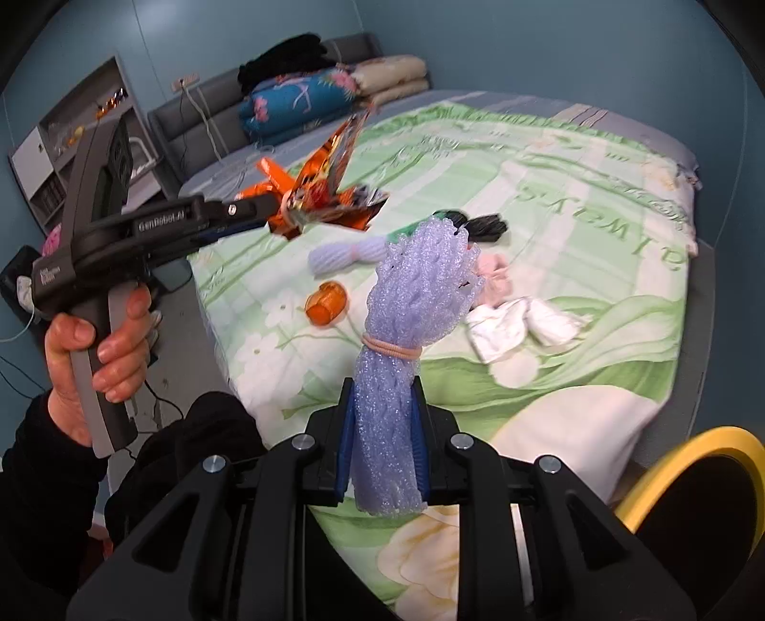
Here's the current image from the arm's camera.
(1) In relation to the black wrapper, is the orange peel right or left in the image?
Solution: Left
(2) Horizontal direction for moving the wrappers to the black wrapper? (left/right)
Solution: Right
(3) Toward the black wrapper: does the wrappers go closer to the camera or farther from the camera?
Solution: Farther
(4) Is the orange peel too big across to fit between gripper fingers set to 10 centimeters? (Y/N)
Solution: N
